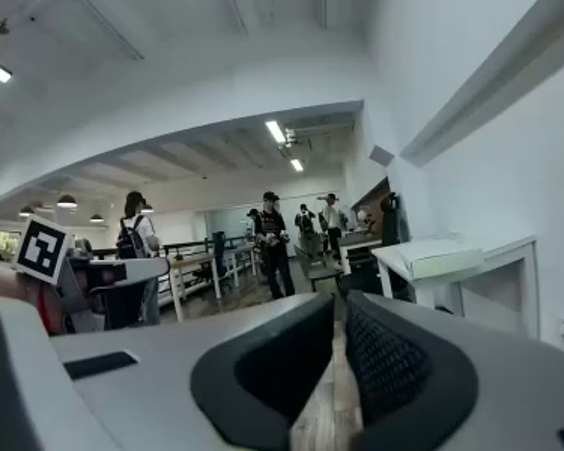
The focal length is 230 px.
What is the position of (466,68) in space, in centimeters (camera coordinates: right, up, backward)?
(73.4, 64.1, -58.4)

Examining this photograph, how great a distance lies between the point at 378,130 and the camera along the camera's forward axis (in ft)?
5.799

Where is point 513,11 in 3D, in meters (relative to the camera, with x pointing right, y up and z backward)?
(0.664, 0.644, -0.257)

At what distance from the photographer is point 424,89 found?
3.235 feet

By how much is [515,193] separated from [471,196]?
360mm

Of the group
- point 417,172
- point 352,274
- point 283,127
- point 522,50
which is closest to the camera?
point 522,50

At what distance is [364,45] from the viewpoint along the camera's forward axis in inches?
71.60

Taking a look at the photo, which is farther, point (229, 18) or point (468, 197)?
point (229, 18)

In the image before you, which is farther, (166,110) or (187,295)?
(187,295)

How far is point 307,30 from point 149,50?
211.8 cm

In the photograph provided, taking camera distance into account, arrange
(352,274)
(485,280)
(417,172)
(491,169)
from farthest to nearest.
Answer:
(352,274) > (417,172) > (485,280) > (491,169)

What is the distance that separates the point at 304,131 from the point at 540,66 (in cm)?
391.0

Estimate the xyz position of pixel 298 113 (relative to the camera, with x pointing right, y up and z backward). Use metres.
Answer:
(0.128, 1.127, -2.134)

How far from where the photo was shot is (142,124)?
8.009ft

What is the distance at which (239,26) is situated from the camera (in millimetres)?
1963

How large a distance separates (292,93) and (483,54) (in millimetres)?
1819

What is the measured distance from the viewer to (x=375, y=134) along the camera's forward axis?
5.831ft

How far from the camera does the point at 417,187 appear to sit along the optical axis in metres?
1.681

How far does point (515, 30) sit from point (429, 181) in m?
1.328

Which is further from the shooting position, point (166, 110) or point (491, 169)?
point (166, 110)

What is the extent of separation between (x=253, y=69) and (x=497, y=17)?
2.263 metres

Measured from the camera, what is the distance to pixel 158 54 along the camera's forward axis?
93.88 inches

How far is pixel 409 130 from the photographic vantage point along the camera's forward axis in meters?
1.347
